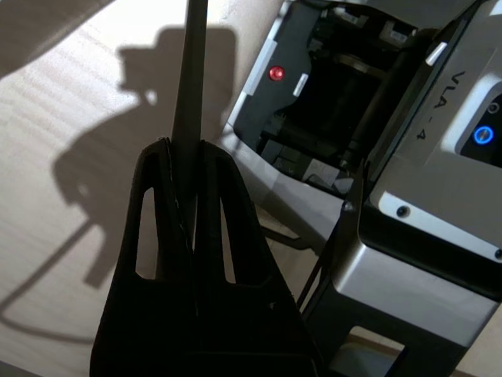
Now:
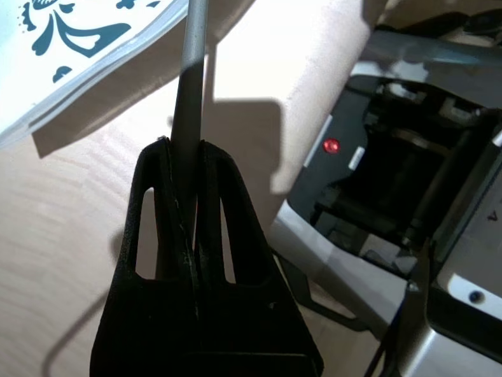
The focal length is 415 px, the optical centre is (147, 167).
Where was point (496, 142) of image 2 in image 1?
[429, 62]
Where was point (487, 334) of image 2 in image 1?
[410, 244]
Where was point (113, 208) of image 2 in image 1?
[44, 146]
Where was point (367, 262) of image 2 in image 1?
[309, 186]
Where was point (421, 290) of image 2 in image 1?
[355, 209]
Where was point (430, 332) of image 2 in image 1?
[361, 246]
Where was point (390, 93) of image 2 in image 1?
[334, 17]
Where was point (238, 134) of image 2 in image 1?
[173, 60]
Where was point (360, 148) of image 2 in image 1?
[304, 75]
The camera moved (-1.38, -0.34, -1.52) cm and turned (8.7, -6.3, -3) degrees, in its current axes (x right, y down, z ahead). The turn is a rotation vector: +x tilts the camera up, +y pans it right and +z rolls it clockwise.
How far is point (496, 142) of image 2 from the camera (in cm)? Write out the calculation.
In image 1: (429, 62)
Lens distortion: too large to triangulate
Estimated depth ≈ 34.8 cm
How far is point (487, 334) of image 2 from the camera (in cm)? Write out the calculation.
In image 1: (410, 244)
Lens distortion: too large to triangulate
Estimated depth ≈ 33.7 cm
